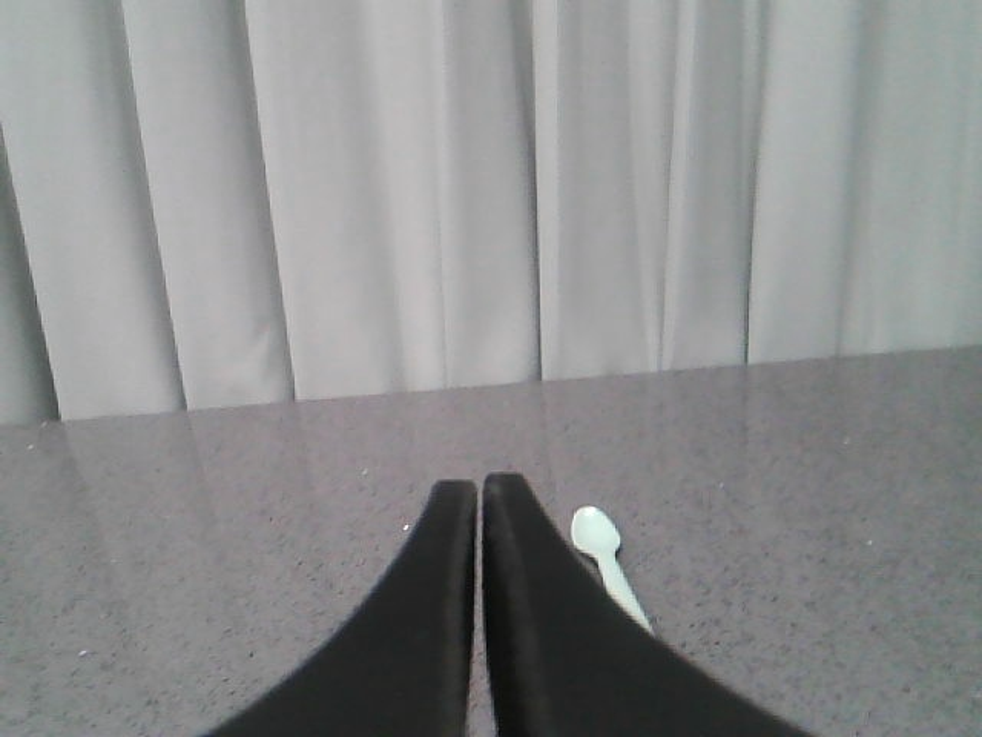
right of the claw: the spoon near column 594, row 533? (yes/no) yes
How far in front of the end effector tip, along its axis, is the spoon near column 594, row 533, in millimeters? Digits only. 343
